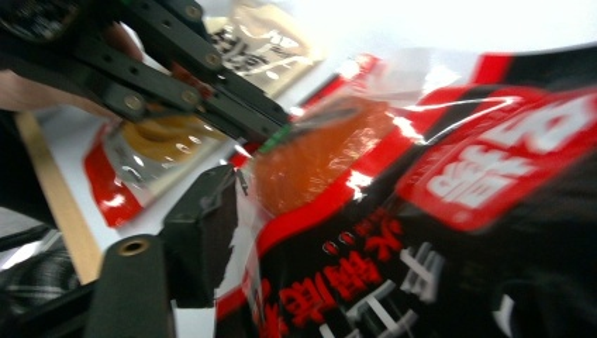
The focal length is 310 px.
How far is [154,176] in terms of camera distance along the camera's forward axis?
17.2 centimetres

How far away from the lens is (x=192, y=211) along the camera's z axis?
67 mm

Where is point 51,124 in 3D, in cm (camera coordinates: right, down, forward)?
(-20.3, -3.6, 25.0)

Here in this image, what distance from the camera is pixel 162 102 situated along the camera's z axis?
0.132 m

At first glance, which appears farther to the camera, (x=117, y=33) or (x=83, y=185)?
(x=83, y=185)

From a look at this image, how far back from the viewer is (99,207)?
17.7cm

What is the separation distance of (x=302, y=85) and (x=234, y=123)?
54 millimetres

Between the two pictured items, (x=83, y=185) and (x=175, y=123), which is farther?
(x=83, y=185)

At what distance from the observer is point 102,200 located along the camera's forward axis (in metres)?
0.177

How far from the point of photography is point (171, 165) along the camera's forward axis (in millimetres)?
174

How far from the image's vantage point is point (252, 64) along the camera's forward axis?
18.4cm

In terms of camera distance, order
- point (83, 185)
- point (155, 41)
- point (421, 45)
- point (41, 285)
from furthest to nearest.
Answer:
point (41, 285)
point (83, 185)
point (421, 45)
point (155, 41)

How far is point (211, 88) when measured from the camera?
14.2cm

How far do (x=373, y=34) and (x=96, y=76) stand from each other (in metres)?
0.143

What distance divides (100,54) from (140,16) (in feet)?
0.080

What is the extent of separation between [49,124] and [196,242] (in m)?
0.266

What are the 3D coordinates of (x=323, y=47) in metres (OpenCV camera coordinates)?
(0.015, -0.074, 0.187)

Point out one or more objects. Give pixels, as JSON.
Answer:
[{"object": "red packet", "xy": [438, 211]}]
